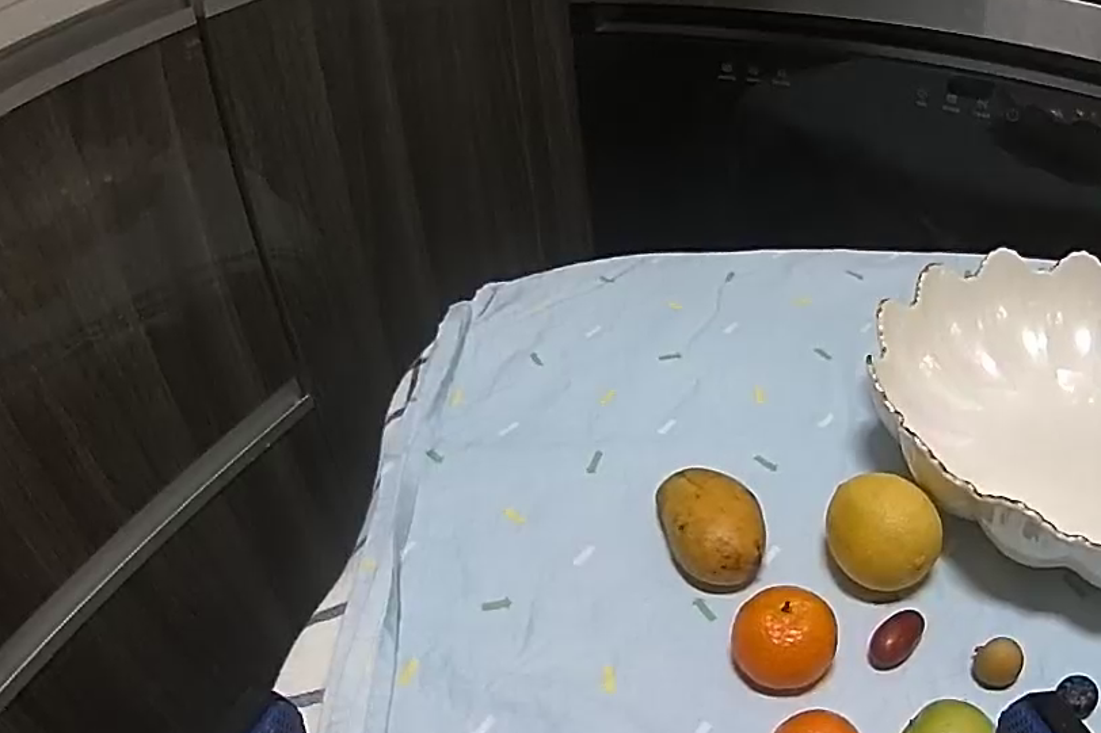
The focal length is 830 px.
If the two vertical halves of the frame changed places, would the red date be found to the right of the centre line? no
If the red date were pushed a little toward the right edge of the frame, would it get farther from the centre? yes
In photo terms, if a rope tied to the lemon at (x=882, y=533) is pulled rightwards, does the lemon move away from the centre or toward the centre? away from the centre
